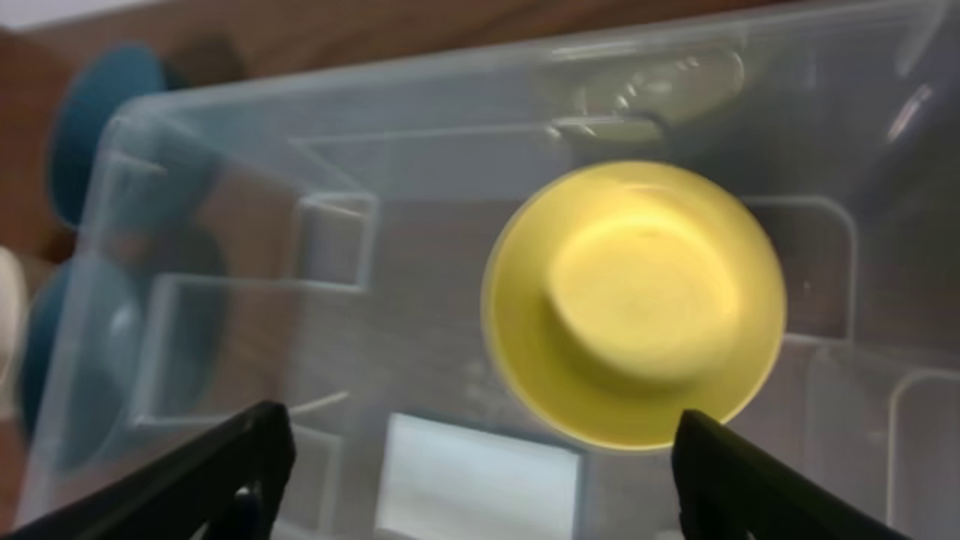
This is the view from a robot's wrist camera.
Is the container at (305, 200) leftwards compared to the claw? yes
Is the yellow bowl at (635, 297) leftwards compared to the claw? no
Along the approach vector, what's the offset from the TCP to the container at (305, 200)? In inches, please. roughly 11.6 inches
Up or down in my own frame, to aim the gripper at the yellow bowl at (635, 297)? down
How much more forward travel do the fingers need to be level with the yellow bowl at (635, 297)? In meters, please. roughly 0.101 meters
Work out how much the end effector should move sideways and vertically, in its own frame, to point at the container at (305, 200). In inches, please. left: 5.3 inches, down: 1.5 inches
